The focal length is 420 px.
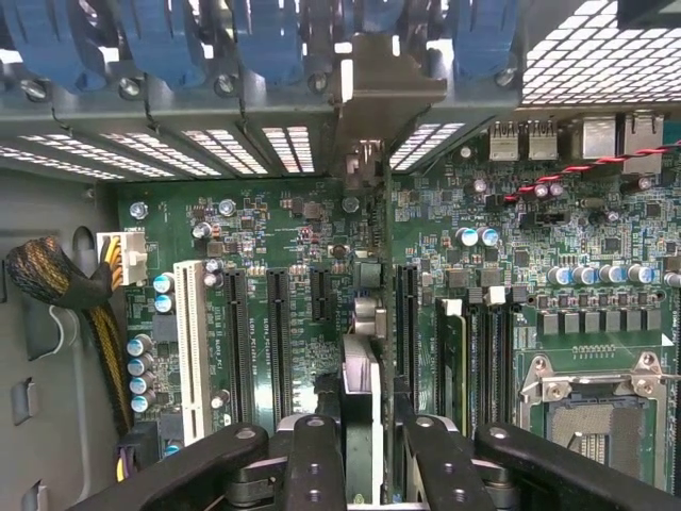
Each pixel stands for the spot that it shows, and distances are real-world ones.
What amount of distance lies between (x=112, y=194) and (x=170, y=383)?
0.095 meters

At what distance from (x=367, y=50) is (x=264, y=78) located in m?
0.023

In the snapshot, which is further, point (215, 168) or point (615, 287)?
point (615, 287)

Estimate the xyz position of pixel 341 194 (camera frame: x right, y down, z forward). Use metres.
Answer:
(0.001, -0.032, 0.201)

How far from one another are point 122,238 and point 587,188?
0.217m

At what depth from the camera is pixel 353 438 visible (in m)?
0.127

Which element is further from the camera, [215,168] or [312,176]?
[312,176]

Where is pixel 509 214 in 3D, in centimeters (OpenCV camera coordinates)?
(8.3, -2.3, 20.3)

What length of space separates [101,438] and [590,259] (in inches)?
9.71

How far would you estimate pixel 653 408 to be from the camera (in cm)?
21.2

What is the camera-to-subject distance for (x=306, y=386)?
0.205 m

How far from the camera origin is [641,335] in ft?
0.687

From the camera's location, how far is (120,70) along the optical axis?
0.087 m

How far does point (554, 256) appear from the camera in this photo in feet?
0.673

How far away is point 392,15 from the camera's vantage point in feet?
0.262

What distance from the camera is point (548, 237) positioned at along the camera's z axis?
0.205 m

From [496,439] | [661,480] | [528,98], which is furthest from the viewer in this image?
[661,480]

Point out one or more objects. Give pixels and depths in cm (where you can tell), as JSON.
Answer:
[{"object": "green motherboard", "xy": [286, 287], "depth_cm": 20.1}, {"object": "gpu", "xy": [362, 319]}, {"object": "blue retention clips", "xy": [161, 44], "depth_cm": 7.6}, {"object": "metal bracket", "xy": [368, 108], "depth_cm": 9.6}]
